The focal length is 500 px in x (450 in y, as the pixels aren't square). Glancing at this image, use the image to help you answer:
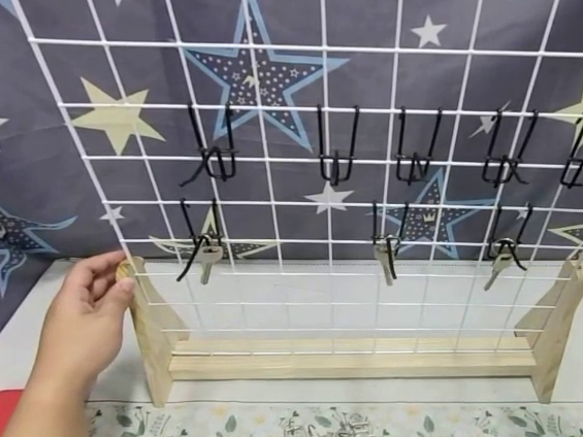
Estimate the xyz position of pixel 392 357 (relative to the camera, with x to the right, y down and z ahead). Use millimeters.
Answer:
(121, 187, 581)

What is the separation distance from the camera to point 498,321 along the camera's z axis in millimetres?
538

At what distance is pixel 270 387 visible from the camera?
592 mm

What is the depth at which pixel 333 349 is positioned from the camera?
59.0 cm

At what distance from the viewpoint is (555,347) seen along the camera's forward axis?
50.7 cm

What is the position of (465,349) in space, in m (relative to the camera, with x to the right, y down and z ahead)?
(0.210, 0.176, 0.569)

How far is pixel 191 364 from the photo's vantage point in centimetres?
61.3

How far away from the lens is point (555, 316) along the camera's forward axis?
0.505m

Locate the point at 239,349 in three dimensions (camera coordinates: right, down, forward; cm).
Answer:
(-6.2, 17.7, 60.8)

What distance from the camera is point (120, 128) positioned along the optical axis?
68.7 centimetres

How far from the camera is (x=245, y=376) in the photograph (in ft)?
1.967

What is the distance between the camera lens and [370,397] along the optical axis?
0.571 m

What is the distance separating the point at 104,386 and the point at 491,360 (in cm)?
47.3
